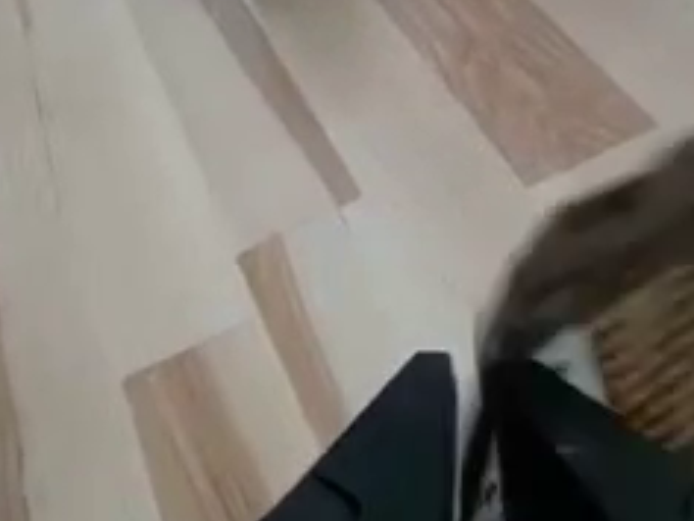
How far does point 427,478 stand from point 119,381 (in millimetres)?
215

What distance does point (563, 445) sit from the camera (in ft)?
0.26

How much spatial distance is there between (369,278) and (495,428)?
179 mm

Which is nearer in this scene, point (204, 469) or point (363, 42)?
point (204, 469)

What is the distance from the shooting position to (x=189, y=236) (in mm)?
306

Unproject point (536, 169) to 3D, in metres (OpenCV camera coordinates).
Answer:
(0.058, -0.028, 0.289)

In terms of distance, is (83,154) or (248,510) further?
(83,154)

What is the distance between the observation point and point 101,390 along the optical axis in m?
0.28

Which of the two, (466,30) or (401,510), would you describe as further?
(466,30)

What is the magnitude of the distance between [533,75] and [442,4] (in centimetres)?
5.6

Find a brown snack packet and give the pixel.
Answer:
[645,316]

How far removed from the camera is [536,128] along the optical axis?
0.30 m

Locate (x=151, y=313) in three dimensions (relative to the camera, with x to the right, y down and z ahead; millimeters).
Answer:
(-58, 16, 290)

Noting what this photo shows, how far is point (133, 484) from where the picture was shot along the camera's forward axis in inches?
9.95

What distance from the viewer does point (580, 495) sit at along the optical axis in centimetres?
7.2

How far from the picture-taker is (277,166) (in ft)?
1.04

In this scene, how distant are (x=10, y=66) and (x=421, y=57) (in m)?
0.17

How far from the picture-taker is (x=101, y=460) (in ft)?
0.85
